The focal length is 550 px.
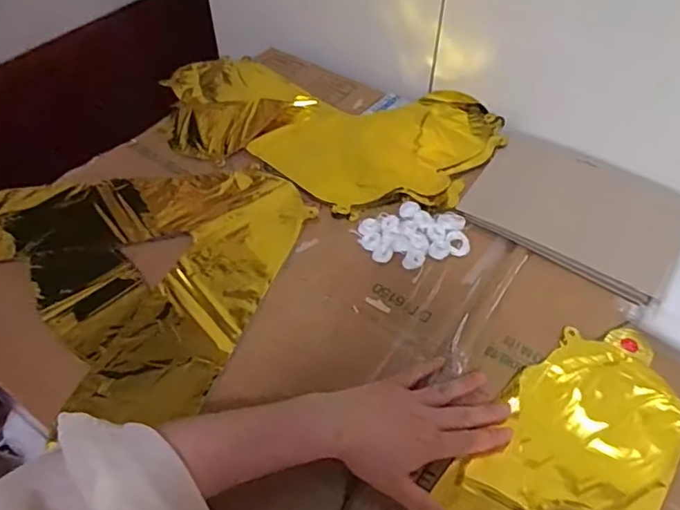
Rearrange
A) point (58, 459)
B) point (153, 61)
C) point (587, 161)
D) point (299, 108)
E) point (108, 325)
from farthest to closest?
point (153, 61)
point (299, 108)
point (587, 161)
point (108, 325)
point (58, 459)

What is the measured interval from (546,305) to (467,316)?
0.265 ft

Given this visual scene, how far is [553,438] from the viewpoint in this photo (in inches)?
17.90

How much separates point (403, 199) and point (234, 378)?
0.889ft

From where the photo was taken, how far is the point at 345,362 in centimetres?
49.7

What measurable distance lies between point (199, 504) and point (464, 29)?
576 mm

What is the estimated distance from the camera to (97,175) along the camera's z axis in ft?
2.099

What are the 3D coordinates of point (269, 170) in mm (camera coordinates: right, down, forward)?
(-84, -101, 653)

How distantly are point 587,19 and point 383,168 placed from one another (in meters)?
0.273

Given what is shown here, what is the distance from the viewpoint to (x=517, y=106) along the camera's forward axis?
67.6 centimetres

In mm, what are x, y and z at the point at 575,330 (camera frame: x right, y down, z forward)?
(216, 70, 513)

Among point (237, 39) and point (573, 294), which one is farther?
point (237, 39)

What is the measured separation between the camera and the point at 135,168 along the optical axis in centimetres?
65.1

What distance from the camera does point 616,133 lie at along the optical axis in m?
0.636

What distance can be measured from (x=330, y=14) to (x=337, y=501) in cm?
86.3

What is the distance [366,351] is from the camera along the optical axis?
1.649 ft

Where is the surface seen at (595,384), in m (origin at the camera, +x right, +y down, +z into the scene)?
(0.221, 0.112, 0.483)

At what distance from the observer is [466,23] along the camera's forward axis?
65.1cm

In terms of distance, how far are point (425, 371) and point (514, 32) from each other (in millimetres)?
410

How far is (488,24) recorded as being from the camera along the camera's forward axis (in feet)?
2.114

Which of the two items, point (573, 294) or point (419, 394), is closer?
point (419, 394)

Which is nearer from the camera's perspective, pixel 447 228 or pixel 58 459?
pixel 58 459

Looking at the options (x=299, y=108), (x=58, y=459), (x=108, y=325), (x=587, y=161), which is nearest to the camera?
(x=58, y=459)
